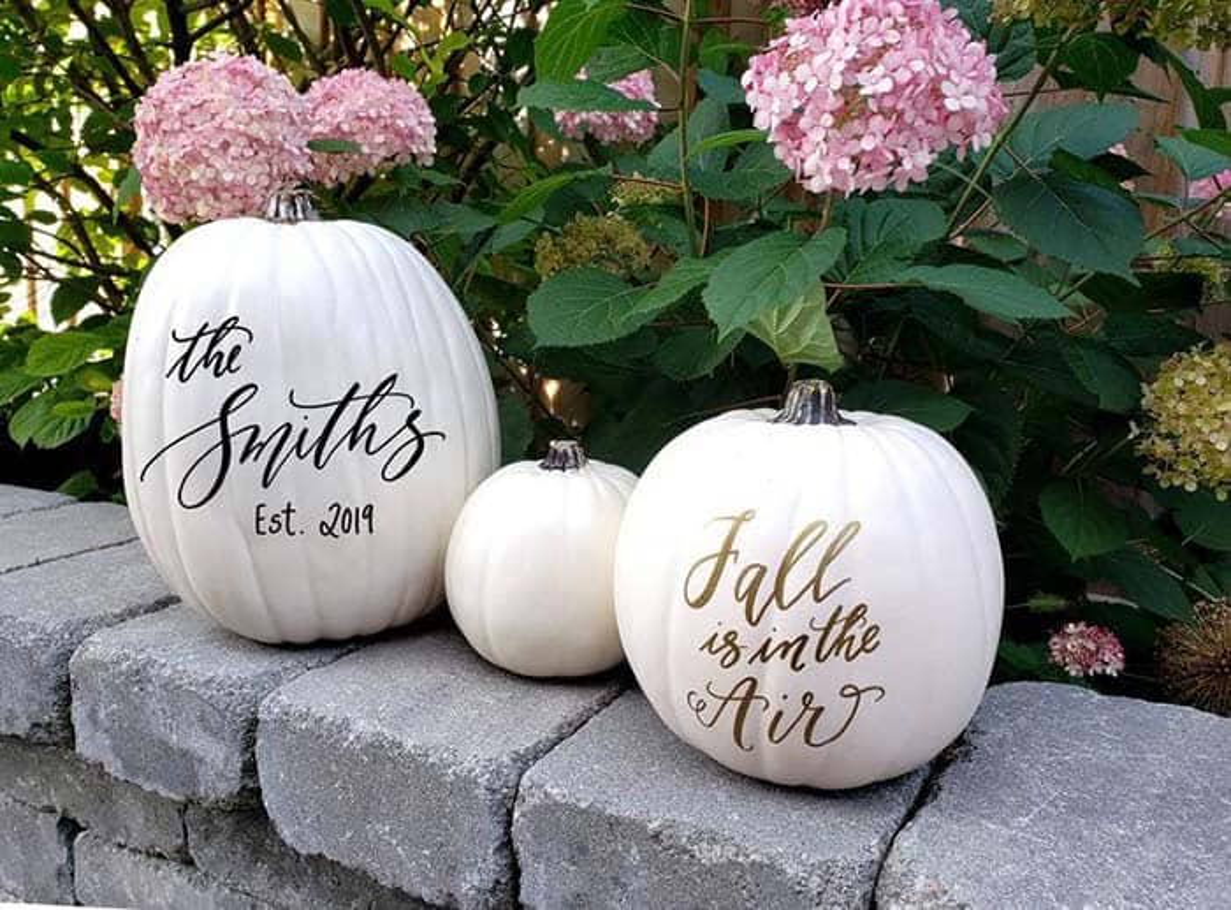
- I need the width of the hydrangea flower cluster at pixel x=218, y=139. [centimetres] Tell me briefly.
- Roughly 13.0 centimeters.
- Compute the depth of the gray stone block at pixel x=412, y=761 in camera coordinates. [centimetres] Tell me briefly.
- Roughly 113.3 centimeters.
